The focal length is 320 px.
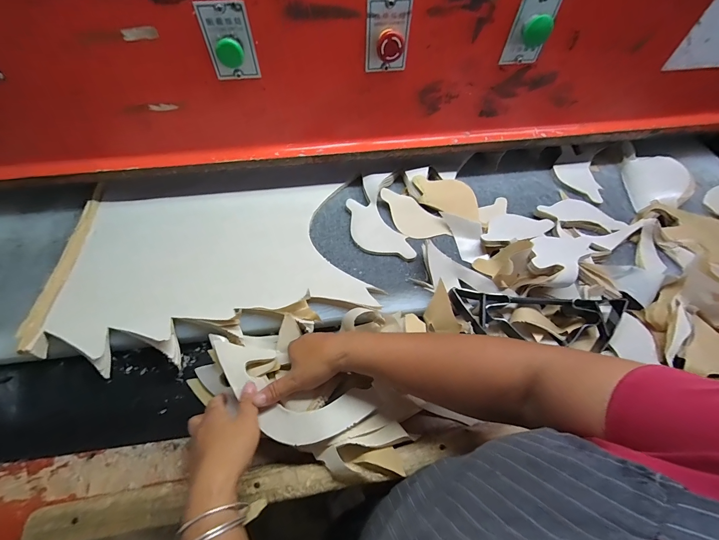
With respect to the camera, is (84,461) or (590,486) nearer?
(590,486)

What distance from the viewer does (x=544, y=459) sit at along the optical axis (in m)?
0.211

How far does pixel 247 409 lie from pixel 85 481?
0.234m

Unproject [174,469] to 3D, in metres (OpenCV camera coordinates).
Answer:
(-0.238, 0.257, 0.411)

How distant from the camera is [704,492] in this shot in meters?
0.159

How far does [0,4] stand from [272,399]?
1.804 ft

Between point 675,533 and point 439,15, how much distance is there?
1.782ft

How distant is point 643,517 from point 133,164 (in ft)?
2.300

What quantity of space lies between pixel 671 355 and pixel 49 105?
96.3cm

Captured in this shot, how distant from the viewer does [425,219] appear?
607mm

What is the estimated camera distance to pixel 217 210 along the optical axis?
0.643 meters

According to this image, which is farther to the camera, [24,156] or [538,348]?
[24,156]

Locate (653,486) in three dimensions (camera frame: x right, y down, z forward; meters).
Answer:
(0.150, 0.110, 0.163)

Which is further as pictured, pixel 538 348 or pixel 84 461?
pixel 84 461

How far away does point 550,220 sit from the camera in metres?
0.592

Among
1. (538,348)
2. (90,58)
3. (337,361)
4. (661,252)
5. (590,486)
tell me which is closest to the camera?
(590,486)

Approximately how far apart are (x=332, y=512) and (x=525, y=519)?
43.49 inches

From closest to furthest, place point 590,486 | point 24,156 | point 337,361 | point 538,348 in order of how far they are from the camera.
point 590,486
point 538,348
point 337,361
point 24,156

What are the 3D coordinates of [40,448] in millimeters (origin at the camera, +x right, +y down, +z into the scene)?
(-421, 236, 421)

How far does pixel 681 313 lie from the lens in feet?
1.624

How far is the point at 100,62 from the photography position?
41.7 cm

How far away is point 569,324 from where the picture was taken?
52.4 cm

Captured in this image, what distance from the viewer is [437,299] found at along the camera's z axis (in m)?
0.509
